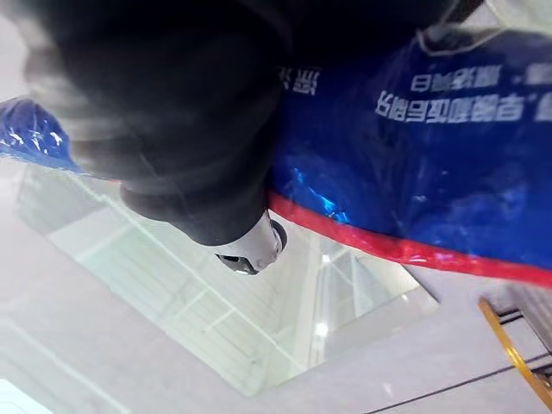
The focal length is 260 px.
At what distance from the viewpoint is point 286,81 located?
68 mm

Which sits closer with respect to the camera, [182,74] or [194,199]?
[182,74]

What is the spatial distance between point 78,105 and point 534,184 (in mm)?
83

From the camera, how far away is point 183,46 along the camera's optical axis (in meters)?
0.04

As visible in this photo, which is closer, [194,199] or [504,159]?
[504,159]

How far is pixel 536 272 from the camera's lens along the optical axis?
52mm

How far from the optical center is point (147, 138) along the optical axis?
5.5 centimetres

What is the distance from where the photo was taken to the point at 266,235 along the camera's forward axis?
0.322ft

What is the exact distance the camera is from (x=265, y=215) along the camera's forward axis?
0.09m

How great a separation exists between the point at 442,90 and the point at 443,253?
0.04m

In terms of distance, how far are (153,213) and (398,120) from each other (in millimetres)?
63

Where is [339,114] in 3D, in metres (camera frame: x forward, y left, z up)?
(0.064, -0.018, 0.025)

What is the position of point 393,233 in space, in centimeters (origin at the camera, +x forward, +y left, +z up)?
(6.5, -3.1, -0.4)

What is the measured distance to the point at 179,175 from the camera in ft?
0.21

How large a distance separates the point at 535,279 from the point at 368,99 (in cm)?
5.2

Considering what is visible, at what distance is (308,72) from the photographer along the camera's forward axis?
0.06 metres

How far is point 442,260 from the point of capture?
0.07 m

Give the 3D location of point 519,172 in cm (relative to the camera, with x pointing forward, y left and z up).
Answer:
(4.7, -4.5, 0.8)

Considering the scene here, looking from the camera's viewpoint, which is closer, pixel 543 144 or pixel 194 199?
pixel 543 144

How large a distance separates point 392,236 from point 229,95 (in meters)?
0.05
